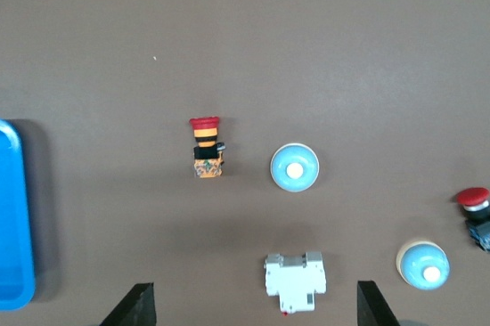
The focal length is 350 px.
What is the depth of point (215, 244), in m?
0.48
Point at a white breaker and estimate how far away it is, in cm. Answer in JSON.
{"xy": [297, 282], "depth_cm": 44.3}
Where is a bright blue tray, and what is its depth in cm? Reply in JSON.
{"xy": [9, 215], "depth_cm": 48.5}
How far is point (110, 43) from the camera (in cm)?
45.6
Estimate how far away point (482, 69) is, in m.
0.44
